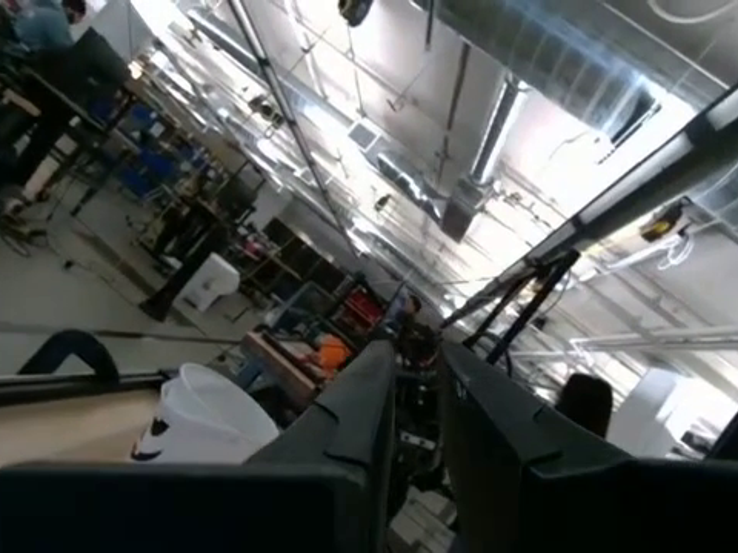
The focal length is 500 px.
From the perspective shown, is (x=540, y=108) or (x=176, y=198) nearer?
(x=540, y=108)

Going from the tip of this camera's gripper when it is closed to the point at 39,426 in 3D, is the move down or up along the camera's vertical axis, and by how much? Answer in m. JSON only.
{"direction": "down", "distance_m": 0.131}

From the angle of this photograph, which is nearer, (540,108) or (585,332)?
(540,108)

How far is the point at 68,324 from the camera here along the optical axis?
2937mm

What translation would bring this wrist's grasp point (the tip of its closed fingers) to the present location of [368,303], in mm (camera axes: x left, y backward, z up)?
(19, -4771, -244)

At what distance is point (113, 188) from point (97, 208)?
27.6 centimetres

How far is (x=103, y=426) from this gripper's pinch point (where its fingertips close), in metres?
0.592

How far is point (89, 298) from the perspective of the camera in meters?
3.510

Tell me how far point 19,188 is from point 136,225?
160.3 centimetres

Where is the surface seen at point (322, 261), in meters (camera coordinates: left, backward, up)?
(0.495, -5.279, 0.153)

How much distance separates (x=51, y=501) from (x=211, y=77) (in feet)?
18.964

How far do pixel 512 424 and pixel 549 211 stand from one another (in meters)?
4.057

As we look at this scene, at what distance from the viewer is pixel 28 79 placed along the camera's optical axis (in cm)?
344.2

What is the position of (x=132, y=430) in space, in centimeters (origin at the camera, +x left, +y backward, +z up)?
(29.6, -62.1, -19.4)

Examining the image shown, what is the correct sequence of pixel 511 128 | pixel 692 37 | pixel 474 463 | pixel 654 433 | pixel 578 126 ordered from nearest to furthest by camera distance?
pixel 474 463 < pixel 692 37 < pixel 578 126 < pixel 511 128 < pixel 654 433

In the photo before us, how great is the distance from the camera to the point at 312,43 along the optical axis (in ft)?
14.609

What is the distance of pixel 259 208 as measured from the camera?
5291 mm

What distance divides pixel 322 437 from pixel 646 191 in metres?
2.243

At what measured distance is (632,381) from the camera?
4555mm

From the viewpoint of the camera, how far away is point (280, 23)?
14.938 ft

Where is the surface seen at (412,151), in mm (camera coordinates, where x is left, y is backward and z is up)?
(-417, -4754, 1193)

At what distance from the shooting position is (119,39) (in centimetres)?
458.7

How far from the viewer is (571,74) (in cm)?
211.2

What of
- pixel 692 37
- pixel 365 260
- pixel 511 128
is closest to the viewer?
pixel 692 37

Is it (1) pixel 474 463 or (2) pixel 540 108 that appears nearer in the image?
(1) pixel 474 463

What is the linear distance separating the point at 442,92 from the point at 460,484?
3.906 metres

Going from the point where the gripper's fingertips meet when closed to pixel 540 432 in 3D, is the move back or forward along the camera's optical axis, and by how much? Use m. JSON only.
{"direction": "back", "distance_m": 0.043}
